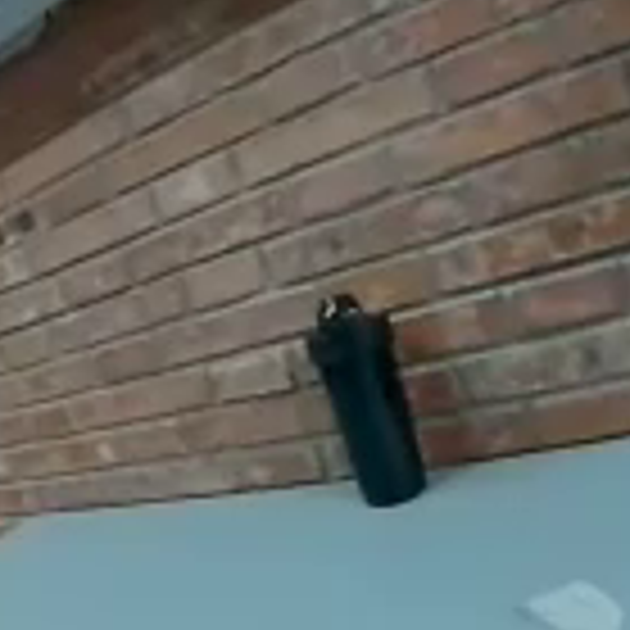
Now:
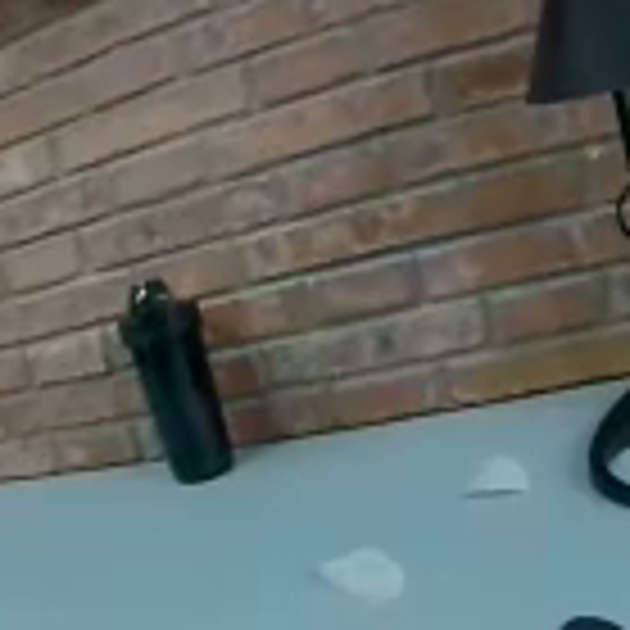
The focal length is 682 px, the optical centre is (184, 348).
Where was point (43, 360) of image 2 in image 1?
[226, 377]
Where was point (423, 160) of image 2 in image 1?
[626, 159]
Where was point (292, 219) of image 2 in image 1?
[486, 226]
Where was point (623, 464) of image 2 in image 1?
out of view
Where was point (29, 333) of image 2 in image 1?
[212, 349]
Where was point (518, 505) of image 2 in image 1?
out of view
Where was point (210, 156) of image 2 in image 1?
[397, 164]
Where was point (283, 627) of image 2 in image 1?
out of view
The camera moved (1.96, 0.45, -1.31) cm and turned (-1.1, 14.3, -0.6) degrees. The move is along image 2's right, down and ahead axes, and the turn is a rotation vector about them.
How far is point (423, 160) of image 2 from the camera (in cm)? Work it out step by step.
Match in image 1: (626, 159)
Lens distortion: too large to triangulate
Estimated depth ≈ 64.0 cm
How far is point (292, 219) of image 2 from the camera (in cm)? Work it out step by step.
Match in image 1: (486, 226)
Lens distortion: too large to triangulate
Estimated depth ≈ 69.7 cm
